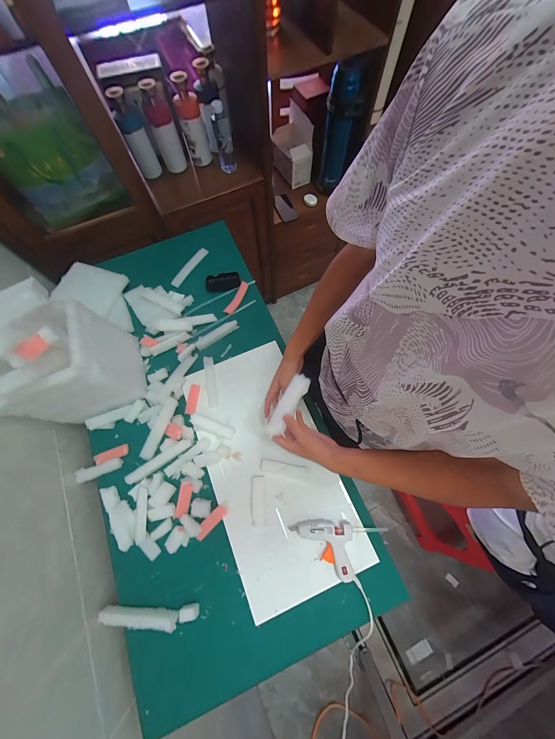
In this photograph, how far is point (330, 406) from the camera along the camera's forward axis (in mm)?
518

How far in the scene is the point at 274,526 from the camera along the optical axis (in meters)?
0.59

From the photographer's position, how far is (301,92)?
1027 millimetres

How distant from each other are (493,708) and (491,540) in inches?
36.44

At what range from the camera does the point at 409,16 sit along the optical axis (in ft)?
2.47

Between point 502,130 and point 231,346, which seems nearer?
point 502,130

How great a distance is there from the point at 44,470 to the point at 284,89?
5.773ft

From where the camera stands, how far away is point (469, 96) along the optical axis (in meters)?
0.16

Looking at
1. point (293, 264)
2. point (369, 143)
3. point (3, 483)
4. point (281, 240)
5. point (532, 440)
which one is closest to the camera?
point (532, 440)

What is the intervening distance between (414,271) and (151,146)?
1054mm

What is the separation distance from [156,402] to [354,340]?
0.55 metres

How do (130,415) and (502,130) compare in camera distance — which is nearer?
(502,130)

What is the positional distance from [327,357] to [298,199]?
1.07 metres

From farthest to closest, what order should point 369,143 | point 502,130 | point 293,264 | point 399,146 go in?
point 293,264
point 369,143
point 399,146
point 502,130

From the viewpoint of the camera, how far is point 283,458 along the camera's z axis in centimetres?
63.1

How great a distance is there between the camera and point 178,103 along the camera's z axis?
2.625 feet

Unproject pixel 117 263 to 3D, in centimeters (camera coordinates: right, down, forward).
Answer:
(-57.1, -37.8, 88.8)

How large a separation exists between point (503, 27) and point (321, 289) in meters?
0.34

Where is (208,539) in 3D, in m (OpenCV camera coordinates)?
(-0.165, 0.406, 0.593)

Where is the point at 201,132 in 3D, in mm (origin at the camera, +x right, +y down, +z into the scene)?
(-270, -840, 880)

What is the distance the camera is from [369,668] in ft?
3.71

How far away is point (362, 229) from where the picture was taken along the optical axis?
0.33m
